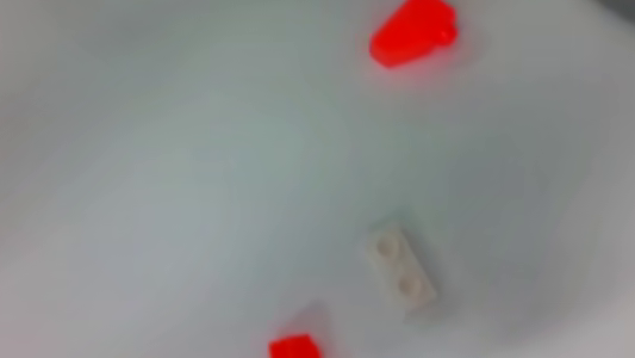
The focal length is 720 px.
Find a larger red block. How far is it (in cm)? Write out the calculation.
Location: (423, 25)
Endpoints: (387, 66), (446, 3)
Size in the image = √((446 - 387)² + (66 - 3)²) = 86 px
Physical size ≈ 3.5 cm
Distance from the camera = focal length × physical size / size in the image = 720 × 3.5 / 86 = 29.3 cm
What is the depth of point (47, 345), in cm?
28.2
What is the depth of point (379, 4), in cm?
31.2
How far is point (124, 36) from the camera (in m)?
0.322
